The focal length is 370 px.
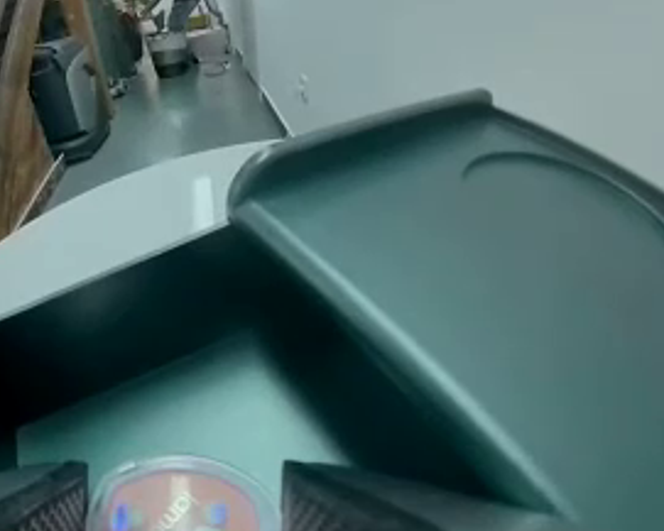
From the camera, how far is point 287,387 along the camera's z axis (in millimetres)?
130

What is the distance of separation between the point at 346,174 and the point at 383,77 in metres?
0.87

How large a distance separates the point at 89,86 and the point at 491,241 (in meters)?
2.63

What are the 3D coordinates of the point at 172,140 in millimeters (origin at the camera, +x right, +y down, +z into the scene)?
(-959, -820, 2142)

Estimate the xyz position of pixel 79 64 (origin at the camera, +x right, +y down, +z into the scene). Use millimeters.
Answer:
(-1407, -1280, 1723)

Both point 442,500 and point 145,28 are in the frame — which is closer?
point 442,500

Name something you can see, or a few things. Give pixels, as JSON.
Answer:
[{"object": "open green box", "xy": [574, 326]}]

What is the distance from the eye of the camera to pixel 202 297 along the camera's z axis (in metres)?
0.12

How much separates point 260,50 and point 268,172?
2751 mm

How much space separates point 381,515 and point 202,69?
4.28m

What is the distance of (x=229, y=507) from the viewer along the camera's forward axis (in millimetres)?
89

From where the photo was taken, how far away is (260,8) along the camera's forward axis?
2.10 m

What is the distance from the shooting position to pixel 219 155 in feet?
0.93

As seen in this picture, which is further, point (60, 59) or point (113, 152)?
point (113, 152)

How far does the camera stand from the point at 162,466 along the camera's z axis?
3.43 inches

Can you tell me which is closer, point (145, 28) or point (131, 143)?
point (131, 143)

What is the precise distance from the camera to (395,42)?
0.78 meters

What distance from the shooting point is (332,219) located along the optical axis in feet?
0.34
